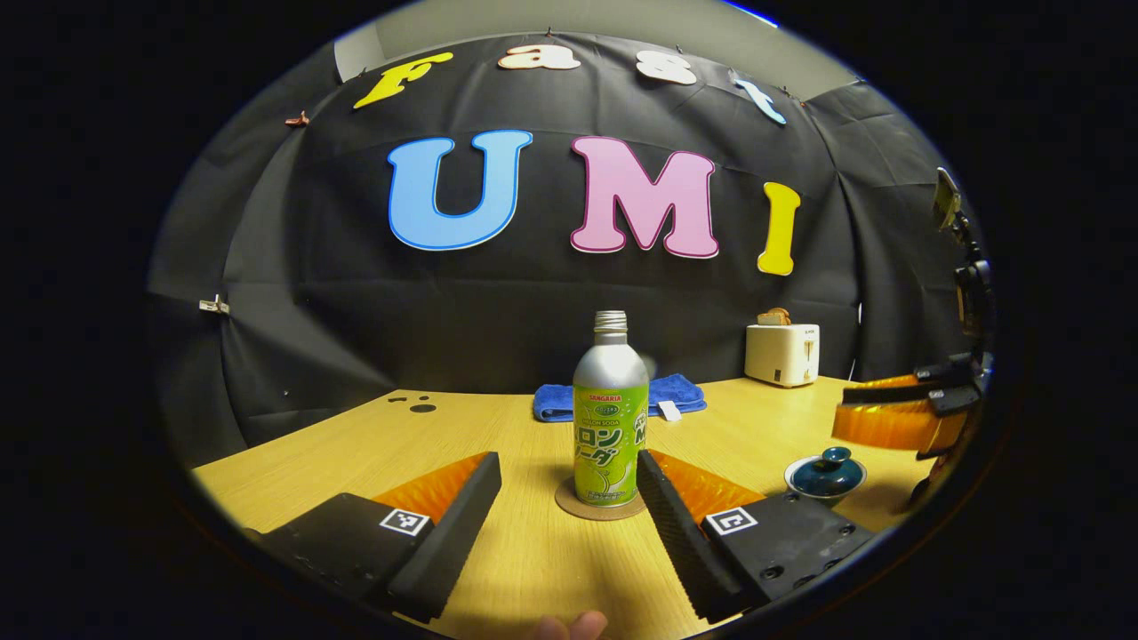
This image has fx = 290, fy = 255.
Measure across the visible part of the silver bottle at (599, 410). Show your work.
Physical span: about 5.6 cm
Edges: (573, 410), (647, 410)
Span in pixels = 647 - 573 = 74 px
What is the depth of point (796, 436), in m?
0.299
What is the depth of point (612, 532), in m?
0.166
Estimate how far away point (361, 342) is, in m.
0.520
